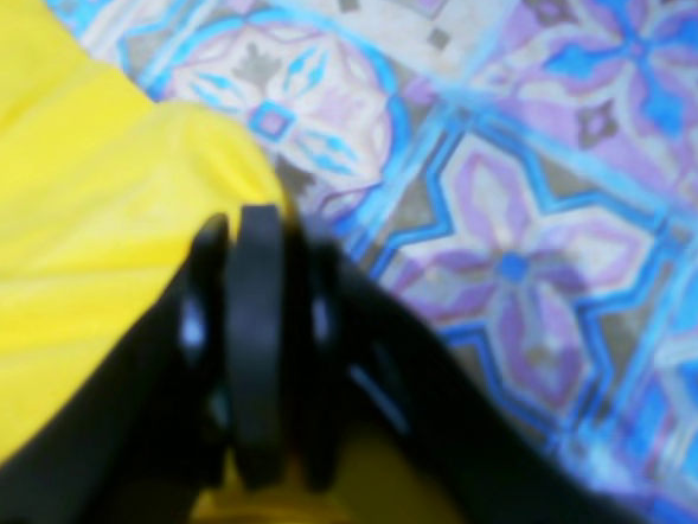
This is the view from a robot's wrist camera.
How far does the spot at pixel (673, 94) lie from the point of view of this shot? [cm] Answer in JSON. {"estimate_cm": 23.1}
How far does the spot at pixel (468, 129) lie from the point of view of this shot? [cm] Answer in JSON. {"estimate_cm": 22.2}
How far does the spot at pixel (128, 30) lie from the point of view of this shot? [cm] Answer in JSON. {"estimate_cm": 22.5}
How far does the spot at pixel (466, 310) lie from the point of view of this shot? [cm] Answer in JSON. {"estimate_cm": 20.0}
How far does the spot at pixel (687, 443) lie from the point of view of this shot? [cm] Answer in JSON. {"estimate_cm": 19.1}
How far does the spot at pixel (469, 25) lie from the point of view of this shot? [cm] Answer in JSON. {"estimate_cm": 23.6}
